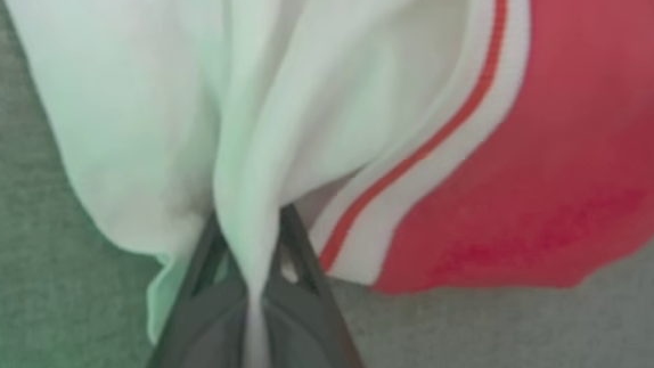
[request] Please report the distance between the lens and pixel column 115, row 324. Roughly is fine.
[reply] Close to 4 in.
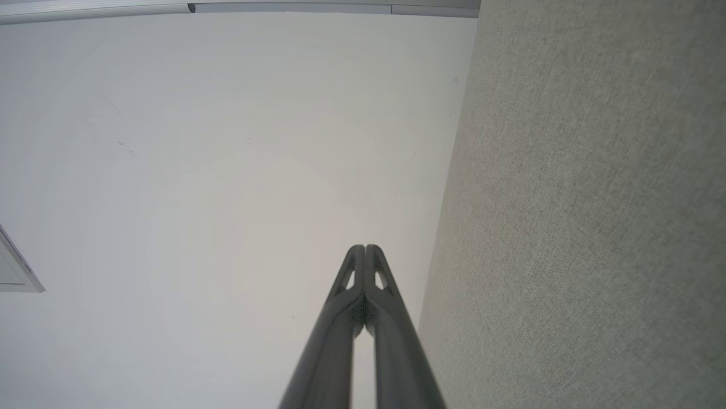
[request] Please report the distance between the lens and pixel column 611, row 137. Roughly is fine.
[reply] Close to 5 in.
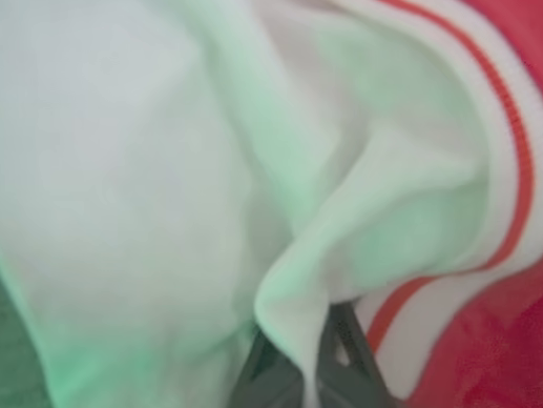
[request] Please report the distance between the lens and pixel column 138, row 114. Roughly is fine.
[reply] Close to 3 in.
